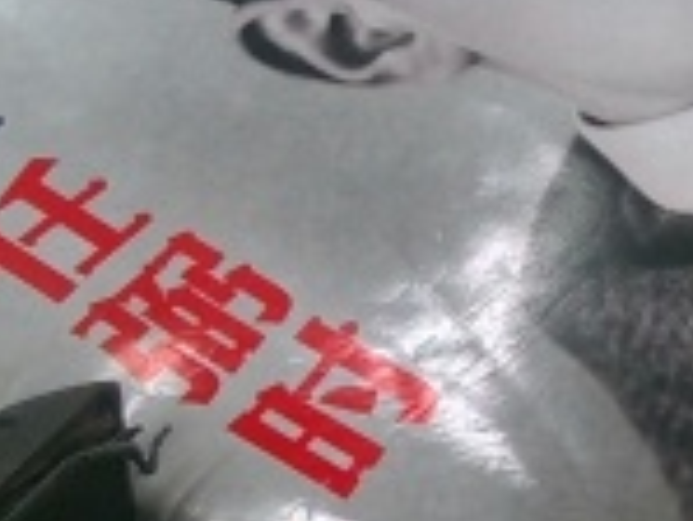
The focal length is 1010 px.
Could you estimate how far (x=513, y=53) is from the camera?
0.13 meters

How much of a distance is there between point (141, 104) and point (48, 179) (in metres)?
0.01

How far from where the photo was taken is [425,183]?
0.12m

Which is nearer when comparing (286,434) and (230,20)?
(286,434)

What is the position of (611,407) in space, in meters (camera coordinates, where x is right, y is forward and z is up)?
(0.025, 0.092, -0.014)

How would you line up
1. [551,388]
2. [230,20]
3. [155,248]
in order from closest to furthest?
[551,388]
[155,248]
[230,20]

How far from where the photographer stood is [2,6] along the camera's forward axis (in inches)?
5.55

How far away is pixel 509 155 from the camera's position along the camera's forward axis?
0.12 meters

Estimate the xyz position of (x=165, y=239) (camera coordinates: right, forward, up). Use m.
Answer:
(-0.020, 0.119, 0.002)

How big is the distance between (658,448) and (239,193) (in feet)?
0.19

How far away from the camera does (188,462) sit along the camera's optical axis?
102mm

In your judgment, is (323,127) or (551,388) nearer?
(551,388)

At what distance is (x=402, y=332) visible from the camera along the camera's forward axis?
104 mm

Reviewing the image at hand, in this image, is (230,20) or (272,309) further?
(230,20)

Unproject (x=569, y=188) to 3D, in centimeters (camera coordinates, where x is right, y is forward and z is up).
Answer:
(2.6, 11.8, 0.8)

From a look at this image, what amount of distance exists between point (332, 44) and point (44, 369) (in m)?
0.06

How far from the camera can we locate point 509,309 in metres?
0.10

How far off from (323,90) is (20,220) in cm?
3.9

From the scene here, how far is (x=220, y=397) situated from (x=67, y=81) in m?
0.05

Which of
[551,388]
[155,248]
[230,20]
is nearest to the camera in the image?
[551,388]

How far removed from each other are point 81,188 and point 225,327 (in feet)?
0.09

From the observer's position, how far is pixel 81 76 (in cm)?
13.3

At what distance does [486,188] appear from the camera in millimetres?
119
